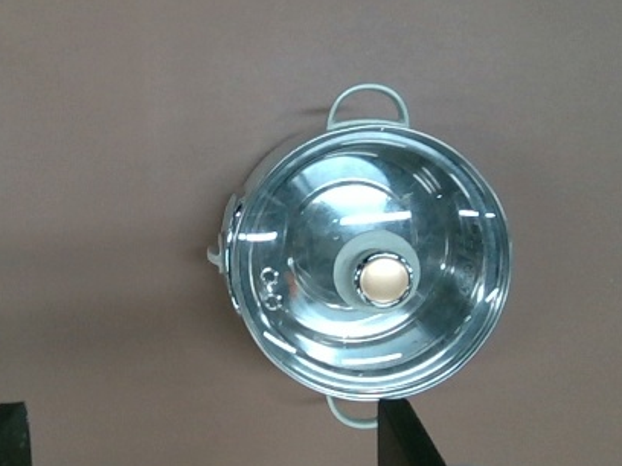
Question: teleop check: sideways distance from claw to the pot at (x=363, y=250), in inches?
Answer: 4.4 in to the right.

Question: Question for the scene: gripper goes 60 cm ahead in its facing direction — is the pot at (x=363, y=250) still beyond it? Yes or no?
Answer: No.

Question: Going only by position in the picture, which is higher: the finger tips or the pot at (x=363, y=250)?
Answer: The pot at (x=363, y=250).

